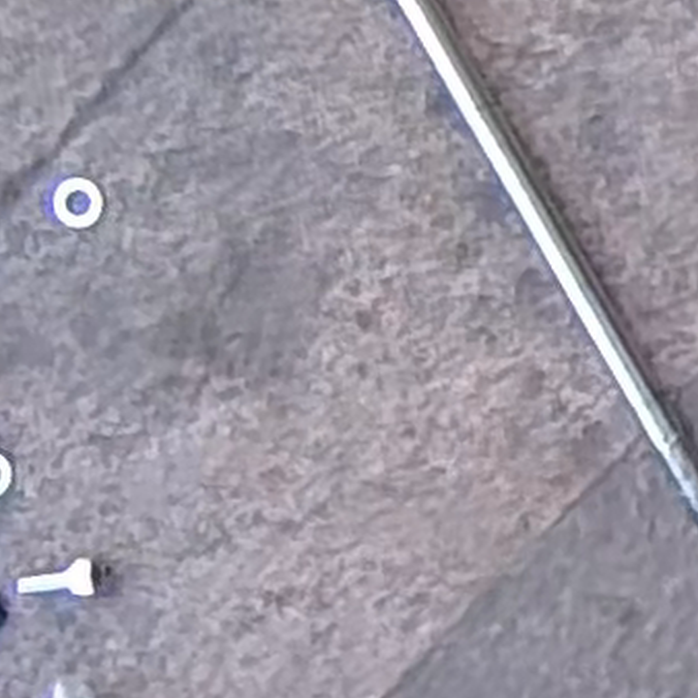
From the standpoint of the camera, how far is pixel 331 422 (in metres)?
0.441

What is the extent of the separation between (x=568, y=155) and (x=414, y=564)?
143 millimetres

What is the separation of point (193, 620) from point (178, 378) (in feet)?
0.266

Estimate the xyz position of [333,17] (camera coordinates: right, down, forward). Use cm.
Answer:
(-0.5, -10.5, 42.5)

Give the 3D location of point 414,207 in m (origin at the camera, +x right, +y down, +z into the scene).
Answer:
(0.021, -0.046, 0.431)

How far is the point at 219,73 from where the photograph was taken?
1.410 feet

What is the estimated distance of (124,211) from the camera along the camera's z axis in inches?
17.25

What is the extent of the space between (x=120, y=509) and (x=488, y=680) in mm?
135

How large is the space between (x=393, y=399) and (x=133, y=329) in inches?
3.48

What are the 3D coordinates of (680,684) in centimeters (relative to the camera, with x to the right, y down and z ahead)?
(11.0, 11.1, 44.2)

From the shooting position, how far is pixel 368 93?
0.426 meters

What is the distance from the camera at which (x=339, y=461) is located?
442 mm

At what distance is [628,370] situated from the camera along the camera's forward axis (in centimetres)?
42.2

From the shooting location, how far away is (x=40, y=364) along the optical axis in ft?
1.464

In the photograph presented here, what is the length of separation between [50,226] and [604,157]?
0.591ft

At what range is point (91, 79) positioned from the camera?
1.429 feet

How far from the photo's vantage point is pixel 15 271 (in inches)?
17.39

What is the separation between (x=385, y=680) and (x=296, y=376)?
0.349 ft
